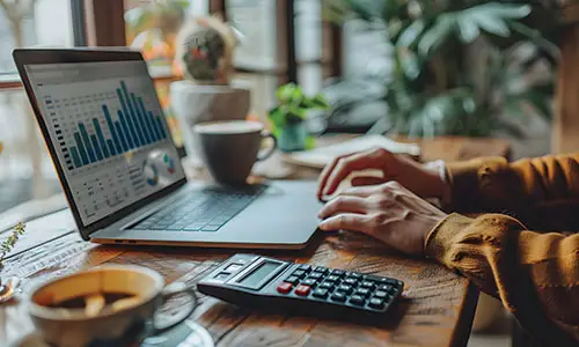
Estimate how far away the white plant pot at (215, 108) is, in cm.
137.1
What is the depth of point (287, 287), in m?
0.63
